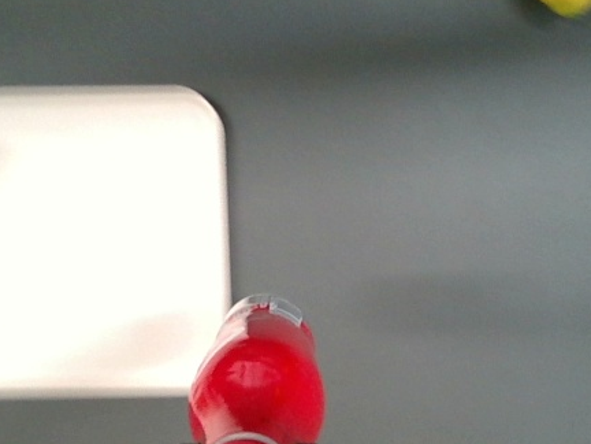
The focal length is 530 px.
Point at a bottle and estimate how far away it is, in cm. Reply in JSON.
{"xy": [257, 402], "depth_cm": 15.8}
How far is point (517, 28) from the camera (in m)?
0.430
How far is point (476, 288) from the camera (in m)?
0.471
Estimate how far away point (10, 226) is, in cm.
44.9
